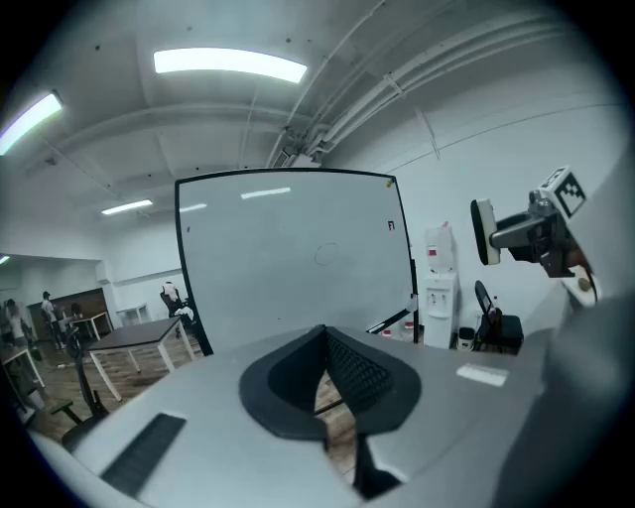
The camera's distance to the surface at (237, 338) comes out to 53.6 cm.
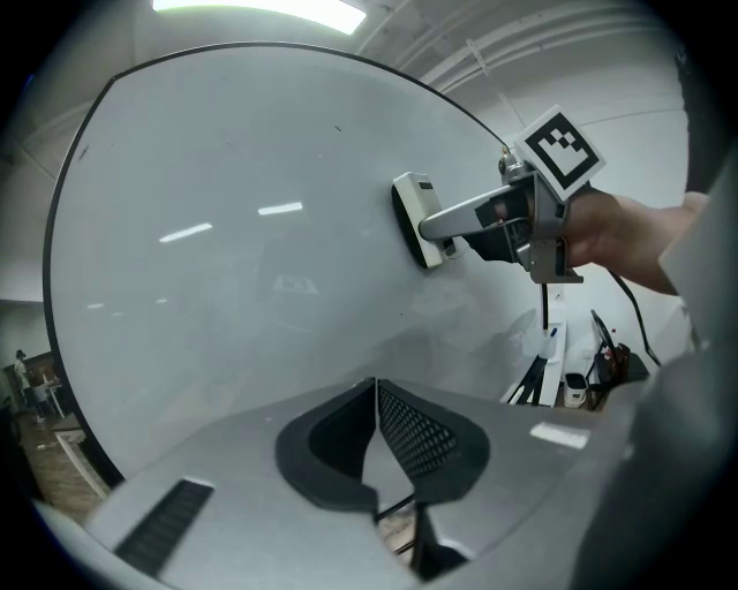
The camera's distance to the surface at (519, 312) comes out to 40.0 cm.
